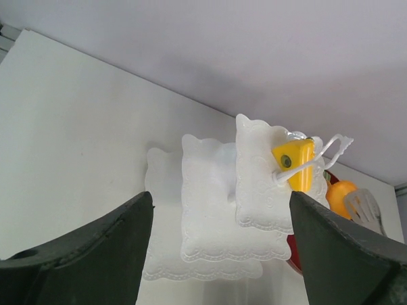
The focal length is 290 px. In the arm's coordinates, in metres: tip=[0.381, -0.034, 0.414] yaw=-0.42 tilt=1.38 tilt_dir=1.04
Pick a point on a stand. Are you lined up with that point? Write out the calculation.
Stand: pixel (207, 223)
Spot straight below the gripper: (103, 275)
Offset right in the picture ≈ 0.119 m
Offset up in the picture ≈ 0.067 m
Picture right, in the arm's axes = (cos(yaw), sin(yaw)) = (cos(-0.42), sin(-0.42)) = (0.913, -0.408)
Picture up, in the arm's axes = (-sin(yaw), cos(yaw)) = (0.408, 0.913)
Move = offset right × picture right + offset up × picture up = 0.119 × (0.913, -0.408) + 0.067 × (0.408, 0.913) = (0.136, 0.013) m
Target = tip + move = (0.381, -0.034) + (0.136, 0.013) = (0.517, -0.021) m
Distance to move = √(0.136² + 0.013²) = 0.137 m
Lined up (within 0.02 m)? 0.137 ≥ 0.02, so no
